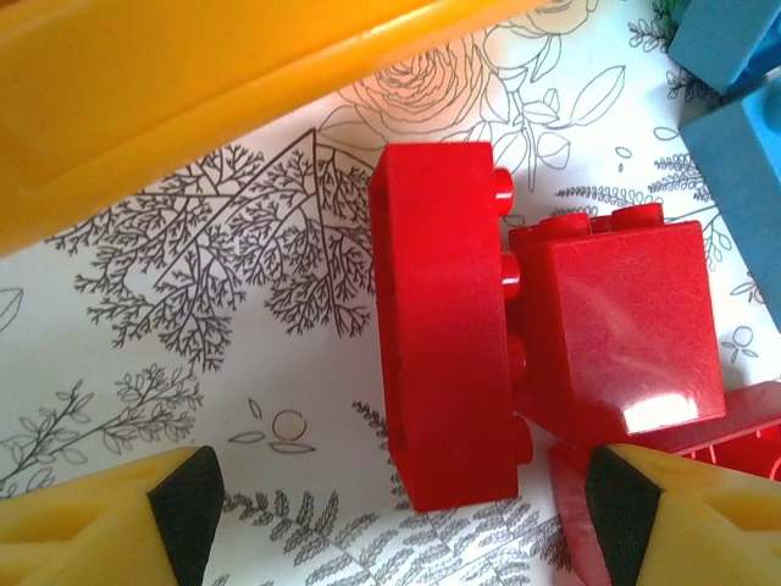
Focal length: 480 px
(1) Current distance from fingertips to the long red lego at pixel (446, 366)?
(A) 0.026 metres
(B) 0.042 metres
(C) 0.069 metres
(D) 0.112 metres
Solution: (A) 0.026 metres
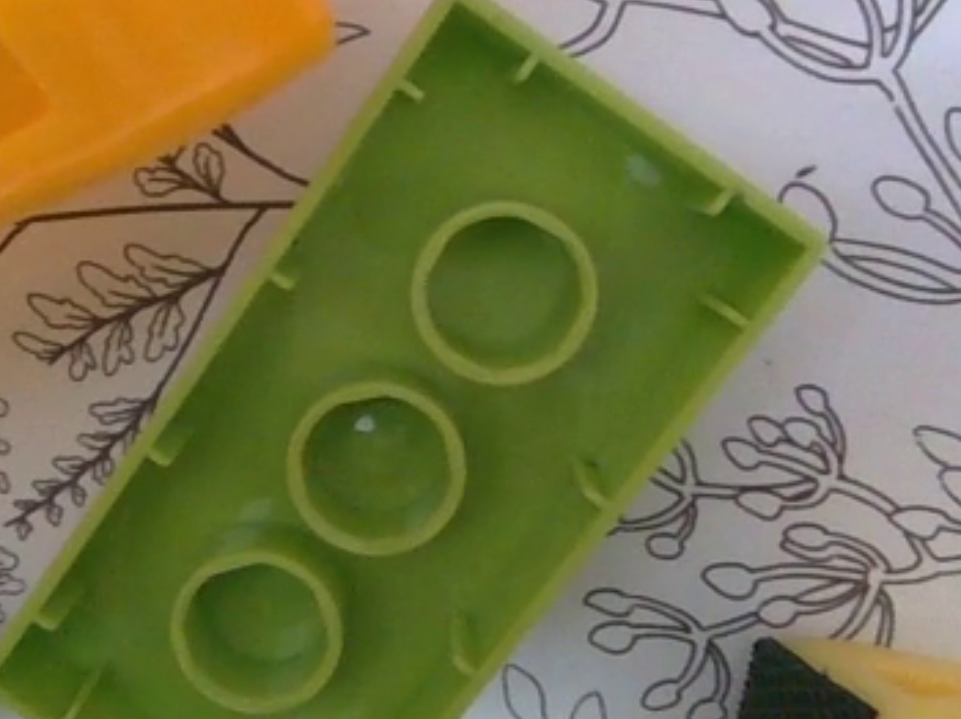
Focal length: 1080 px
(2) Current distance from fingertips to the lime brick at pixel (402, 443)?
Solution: 0.026 metres
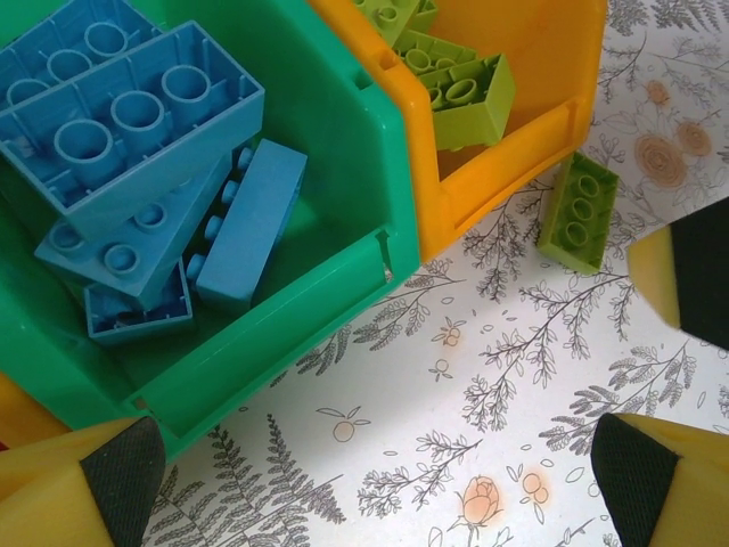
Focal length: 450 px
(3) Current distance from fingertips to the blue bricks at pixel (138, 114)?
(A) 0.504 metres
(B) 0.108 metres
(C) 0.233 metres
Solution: (B) 0.108 metres
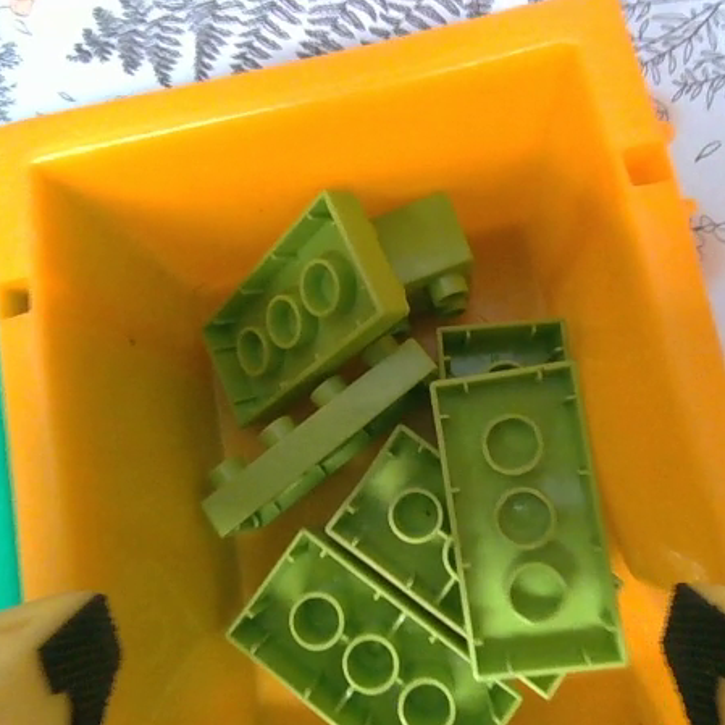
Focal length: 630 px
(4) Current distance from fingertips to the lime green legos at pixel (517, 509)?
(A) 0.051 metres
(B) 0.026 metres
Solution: (A) 0.051 metres
